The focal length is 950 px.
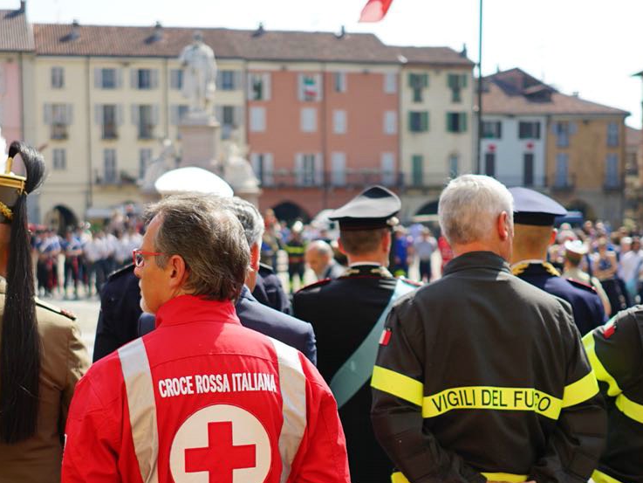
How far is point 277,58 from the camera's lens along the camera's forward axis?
6331cm

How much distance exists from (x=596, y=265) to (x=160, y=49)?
156 ft

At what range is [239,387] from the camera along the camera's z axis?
2.40 meters

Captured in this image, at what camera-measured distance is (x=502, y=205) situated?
11.3 feet

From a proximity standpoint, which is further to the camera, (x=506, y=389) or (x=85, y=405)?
(x=506, y=389)

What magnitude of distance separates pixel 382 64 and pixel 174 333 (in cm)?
6431

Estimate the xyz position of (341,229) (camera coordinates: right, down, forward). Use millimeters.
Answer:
(84, -51, 4212)

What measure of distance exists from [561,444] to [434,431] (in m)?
0.43

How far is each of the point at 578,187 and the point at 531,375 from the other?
70.2 metres

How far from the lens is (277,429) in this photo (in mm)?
2446

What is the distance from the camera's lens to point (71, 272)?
30054 mm

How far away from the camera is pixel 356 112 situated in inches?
2578

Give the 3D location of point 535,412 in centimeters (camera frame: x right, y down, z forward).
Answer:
(72, 58, 326)

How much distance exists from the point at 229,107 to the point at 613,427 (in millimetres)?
59524

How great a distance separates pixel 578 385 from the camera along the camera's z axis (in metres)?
3.30

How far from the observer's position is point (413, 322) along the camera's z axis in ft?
10.7

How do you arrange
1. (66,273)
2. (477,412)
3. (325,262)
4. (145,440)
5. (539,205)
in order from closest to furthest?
(145,440), (477,412), (539,205), (325,262), (66,273)

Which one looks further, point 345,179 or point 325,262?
point 345,179

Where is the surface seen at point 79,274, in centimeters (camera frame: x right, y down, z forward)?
(-747, 101, 2900)

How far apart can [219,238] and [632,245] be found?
63.0 feet

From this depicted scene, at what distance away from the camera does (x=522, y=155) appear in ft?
231

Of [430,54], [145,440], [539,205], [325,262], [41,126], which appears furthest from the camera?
[430,54]

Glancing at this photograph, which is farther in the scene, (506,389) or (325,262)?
(325,262)
